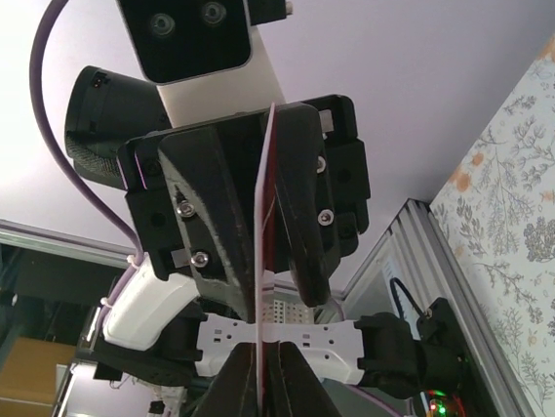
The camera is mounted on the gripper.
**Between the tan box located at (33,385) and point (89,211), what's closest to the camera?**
point (89,211)

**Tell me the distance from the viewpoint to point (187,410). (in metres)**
~3.155m

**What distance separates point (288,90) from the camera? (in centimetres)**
~61.7cm

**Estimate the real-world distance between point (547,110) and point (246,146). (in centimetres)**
~50.2cm

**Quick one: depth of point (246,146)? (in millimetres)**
~158mm

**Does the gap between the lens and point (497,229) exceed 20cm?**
yes

